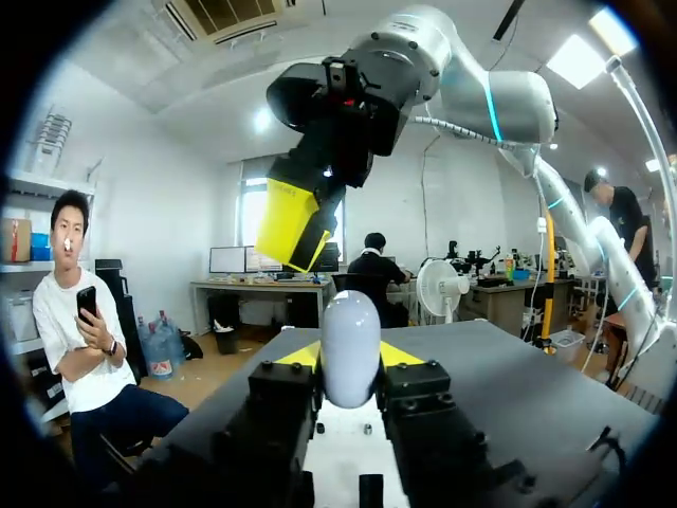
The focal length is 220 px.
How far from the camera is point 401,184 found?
9.406 ft

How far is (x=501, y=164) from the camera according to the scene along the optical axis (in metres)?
2.500

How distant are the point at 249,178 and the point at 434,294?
3132 millimetres

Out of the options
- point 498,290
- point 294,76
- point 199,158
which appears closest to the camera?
point 294,76

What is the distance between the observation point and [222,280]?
2358 millimetres

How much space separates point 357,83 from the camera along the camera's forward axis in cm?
11.2

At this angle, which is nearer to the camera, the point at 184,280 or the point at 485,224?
the point at 184,280

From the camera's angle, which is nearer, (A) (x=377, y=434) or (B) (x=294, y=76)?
(B) (x=294, y=76)

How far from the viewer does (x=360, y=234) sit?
2929mm

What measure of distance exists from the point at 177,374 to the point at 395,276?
213.6 cm

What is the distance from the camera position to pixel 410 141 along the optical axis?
110.27 inches

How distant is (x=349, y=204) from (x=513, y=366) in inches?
111.11

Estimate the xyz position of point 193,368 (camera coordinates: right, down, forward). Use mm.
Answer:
(-1413, 998, 1475)

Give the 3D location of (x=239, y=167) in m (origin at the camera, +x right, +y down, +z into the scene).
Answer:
(-1.726, -1.445, 3.018)

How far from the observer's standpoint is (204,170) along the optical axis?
8.322ft

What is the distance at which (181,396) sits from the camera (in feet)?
3.410

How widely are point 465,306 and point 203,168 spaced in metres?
3.599

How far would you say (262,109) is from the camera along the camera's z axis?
1950 millimetres

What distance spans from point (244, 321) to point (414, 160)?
3353 mm

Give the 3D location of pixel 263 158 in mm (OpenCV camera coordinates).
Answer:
(-1315, -1566, 3036)

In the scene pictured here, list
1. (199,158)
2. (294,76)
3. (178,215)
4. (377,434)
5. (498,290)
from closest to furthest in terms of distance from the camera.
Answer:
(294,76) < (377,434) < (498,290) < (178,215) < (199,158)

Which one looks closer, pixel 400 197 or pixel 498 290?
pixel 498 290

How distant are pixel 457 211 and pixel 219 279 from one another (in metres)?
3.177
